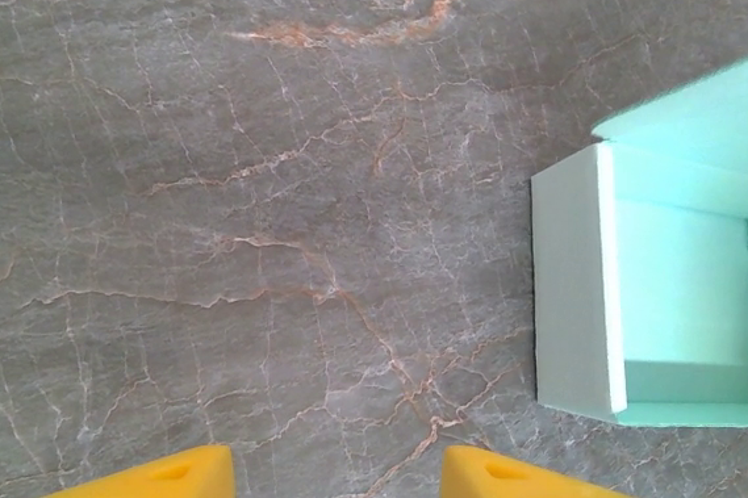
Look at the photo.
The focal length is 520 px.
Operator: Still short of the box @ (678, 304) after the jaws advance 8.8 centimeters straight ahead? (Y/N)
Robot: Y
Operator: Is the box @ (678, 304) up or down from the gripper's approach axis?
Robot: down
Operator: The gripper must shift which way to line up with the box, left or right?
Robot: right
